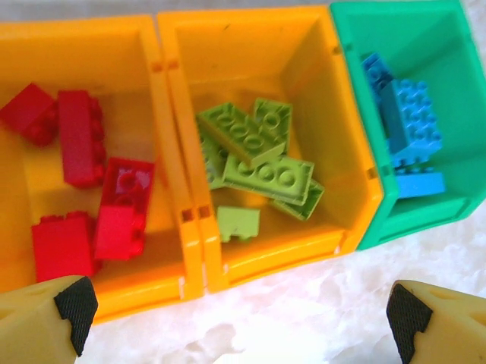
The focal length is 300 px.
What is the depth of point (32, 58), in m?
0.177
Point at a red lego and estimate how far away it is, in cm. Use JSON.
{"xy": [29, 114], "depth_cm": 19.8}
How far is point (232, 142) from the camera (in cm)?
20.8
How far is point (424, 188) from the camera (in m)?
0.256
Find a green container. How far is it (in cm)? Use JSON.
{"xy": [422, 38], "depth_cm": 25.8}
